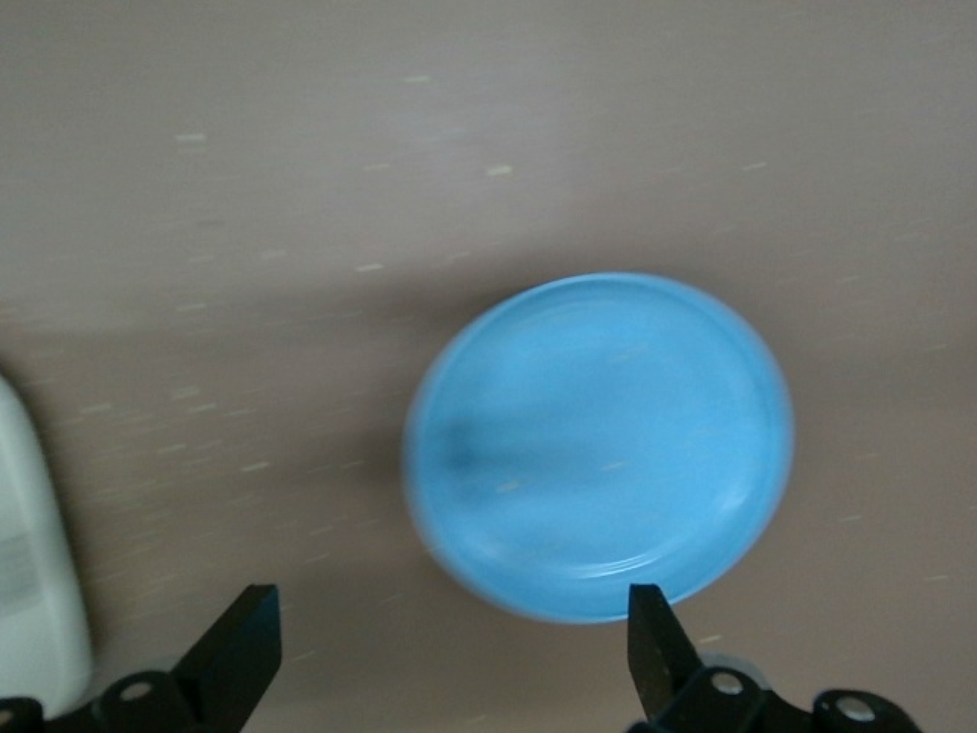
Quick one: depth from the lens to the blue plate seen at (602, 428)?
0.325 meters

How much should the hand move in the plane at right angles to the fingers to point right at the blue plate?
right by 0.070 meters / up by 0.018 meters

